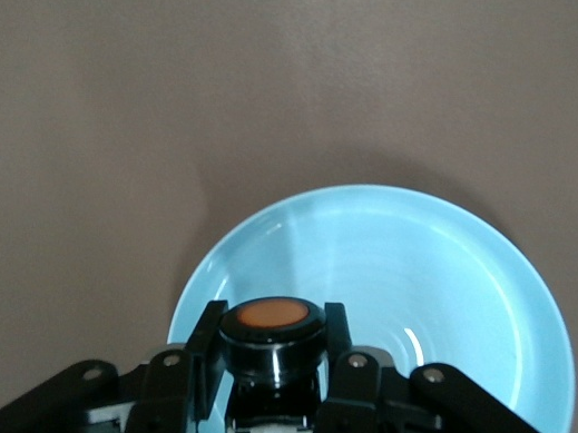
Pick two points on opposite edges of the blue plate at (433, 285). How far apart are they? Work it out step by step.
Real size ≈ 16.1 cm
Edge pixels: (215, 246), (567, 337)
Size in pixels = √((567 − 215)² + (337 − 246)²) = 364 px
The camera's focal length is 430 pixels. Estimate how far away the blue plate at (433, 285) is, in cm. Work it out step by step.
Distance from the camera = focal length × real size / size in pixels = 430 × 16.1 / 364 = 19.0 cm
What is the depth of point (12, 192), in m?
0.219
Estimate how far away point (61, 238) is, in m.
0.220
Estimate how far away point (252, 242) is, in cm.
20.4
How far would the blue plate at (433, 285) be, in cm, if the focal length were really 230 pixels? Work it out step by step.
Distance from the camera = focal length × real size / size in pixels = 230 × 16.1 / 364 = 10.2 cm
